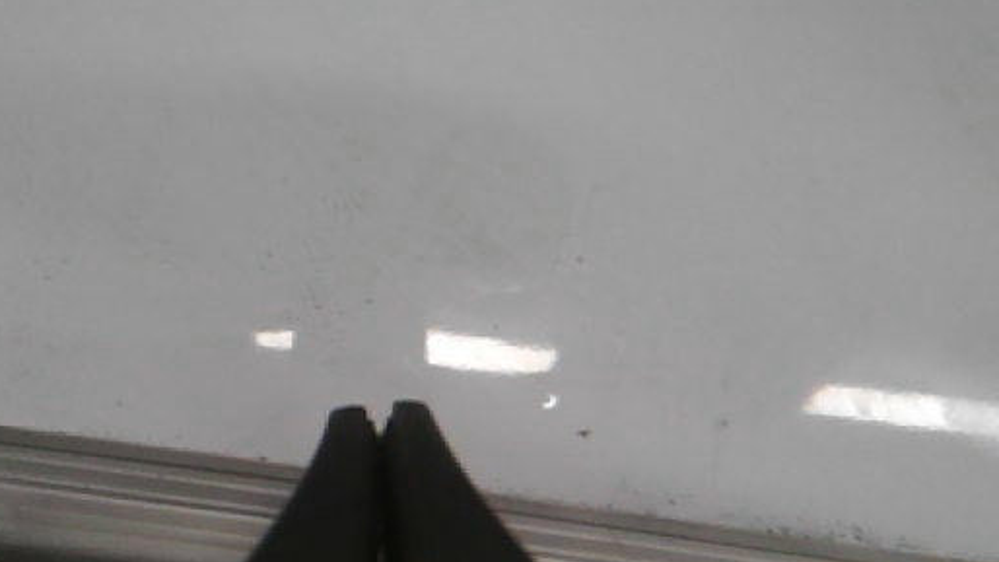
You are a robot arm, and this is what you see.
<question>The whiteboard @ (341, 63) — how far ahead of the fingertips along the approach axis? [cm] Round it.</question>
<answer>6</answer>
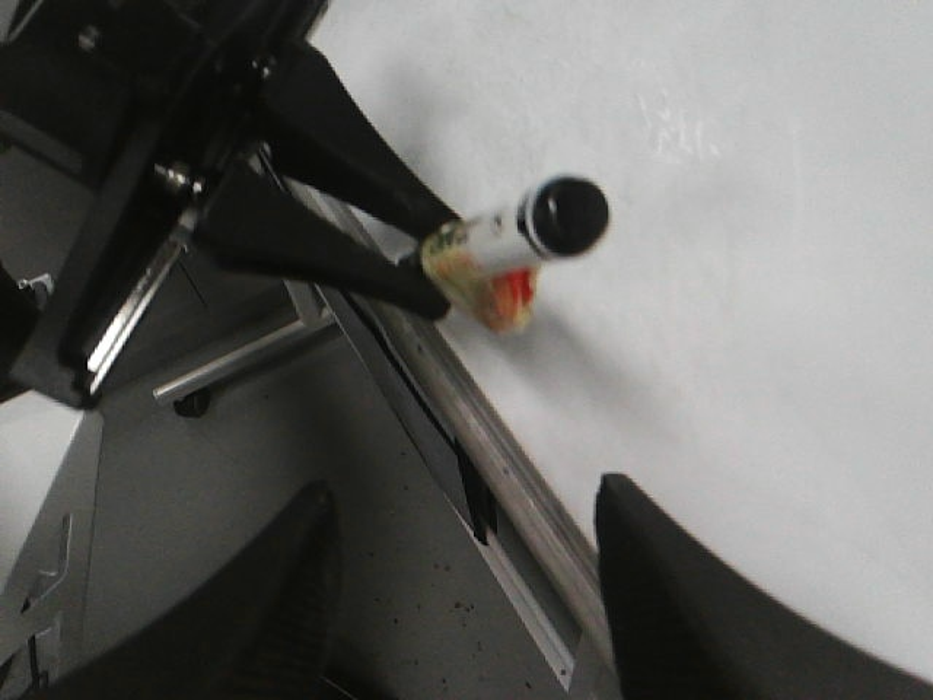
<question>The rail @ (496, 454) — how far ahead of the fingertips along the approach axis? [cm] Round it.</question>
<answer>13</answer>
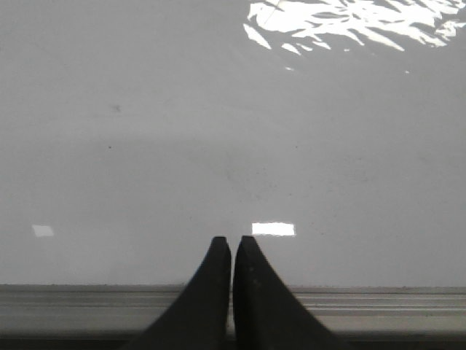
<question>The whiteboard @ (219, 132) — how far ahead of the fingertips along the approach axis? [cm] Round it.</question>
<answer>5</answer>
